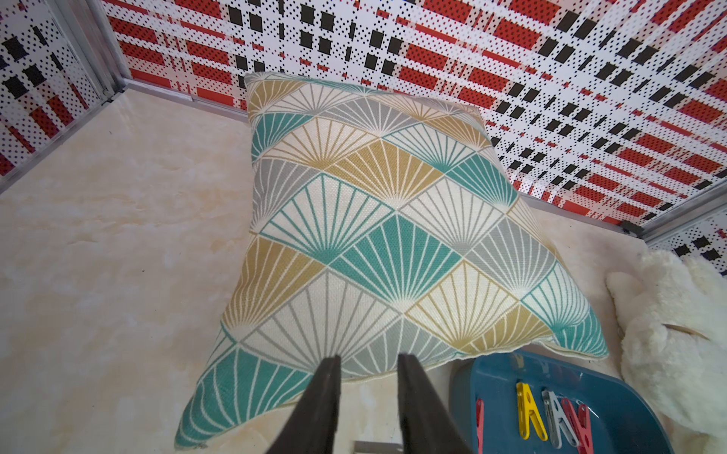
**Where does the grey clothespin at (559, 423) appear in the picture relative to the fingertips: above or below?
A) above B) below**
B)

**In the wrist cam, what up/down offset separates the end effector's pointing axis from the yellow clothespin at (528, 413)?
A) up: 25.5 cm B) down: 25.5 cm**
B)

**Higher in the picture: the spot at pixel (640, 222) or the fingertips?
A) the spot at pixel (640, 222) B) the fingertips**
A)

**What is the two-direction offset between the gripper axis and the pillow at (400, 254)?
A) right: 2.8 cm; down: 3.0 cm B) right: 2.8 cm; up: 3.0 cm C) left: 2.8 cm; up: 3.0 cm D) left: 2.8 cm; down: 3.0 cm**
A)

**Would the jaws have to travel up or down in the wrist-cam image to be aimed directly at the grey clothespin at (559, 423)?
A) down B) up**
A)

